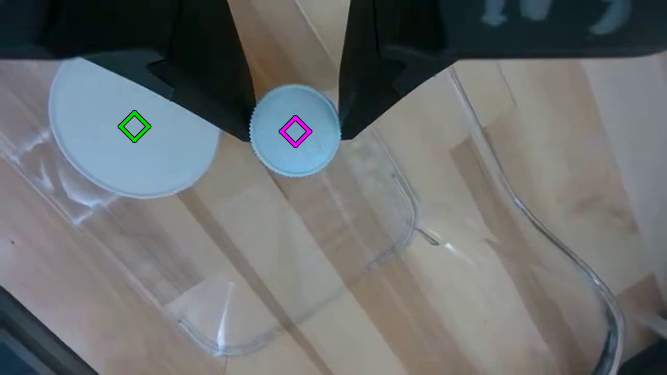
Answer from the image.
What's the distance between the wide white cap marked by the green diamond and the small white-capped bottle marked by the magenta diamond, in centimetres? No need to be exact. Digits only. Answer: 8
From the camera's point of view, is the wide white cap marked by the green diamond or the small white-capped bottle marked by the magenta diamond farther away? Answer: wide white cap
